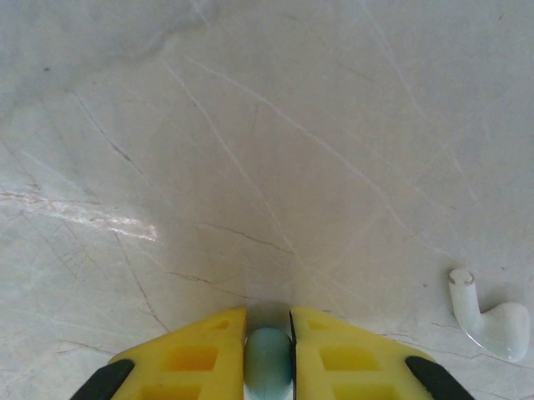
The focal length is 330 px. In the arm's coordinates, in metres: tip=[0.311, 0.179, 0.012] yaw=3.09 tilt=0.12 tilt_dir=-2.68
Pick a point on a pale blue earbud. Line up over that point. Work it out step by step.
Pale blue earbud: at (268, 372)
Spot straight below the gripper: (268, 324)
Offset right in the image ~ -0.001 m
Offset up in the image ~ -0.001 m
Image right, in the arm's axes = (cos(yaw), sin(yaw)) = (cos(3.09), sin(3.09)) = (-0.999, 0.052)
Image up, in the arm's axes = (-sin(yaw), cos(yaw)) = (-0.052, -0.999)
Move = offset right * image right + offset up * image up = -0.001 * (-0.999, 0.052) + (-0.001) * (-0.052, -0.999) = (0.001, 0.001) m
Target = tip + move = (0.311, 0.179) + (0.001, 0.001) = (0.312, 0.180) m
Length of the move = sqrt(0.001**2 + 0.001**2) = 0.001 m
Lined up to begin with (within 0.02 m)? 0.001 < 0.02, so yes
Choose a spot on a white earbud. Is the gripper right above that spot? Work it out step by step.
White earbud: at (491, 321)
Spot straight below the gripper: (268, 324)
Offset right in the image ~ 0.066 m
Offset up in the image ~ -0.003 m
Image right, in the arm's axes = (cos(yaw), sin(yaw)) = (cos(3.09), sin(3.09)) = (-0.999, 0.052)
Image up, in the arm's axes = (-sin(yaw), cos(yaw)) = (-0.052, -0.999)
Move = offset right * image right + offset up * image up = 0.066 * (-0.999, 0.052) + (-0.003) * (-0.052, -0.999) = (-0.066, 0.006) m
Target = tip + move = (0.311, 0.179) + (-0.066, 0.006) = (0.245, 0.185) m
Length of the move = sqrt((-0.066)**2 + 0.006**2) = 0.066 m
Lined up (within 0.02 m)? 0.066 >= 0.02, so no
